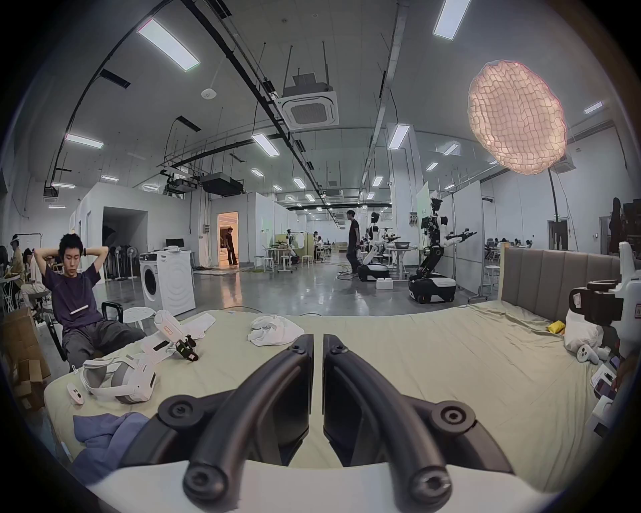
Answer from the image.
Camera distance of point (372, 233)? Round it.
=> 4.0 m
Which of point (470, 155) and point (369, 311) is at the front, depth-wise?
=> Point (369, 311)
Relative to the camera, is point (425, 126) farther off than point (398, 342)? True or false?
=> True
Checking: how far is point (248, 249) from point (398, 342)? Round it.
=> 6.9 m
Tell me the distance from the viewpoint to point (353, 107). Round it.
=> 4.3 m
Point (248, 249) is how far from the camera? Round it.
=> 6.8 m
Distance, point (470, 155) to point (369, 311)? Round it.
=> 7.8 m
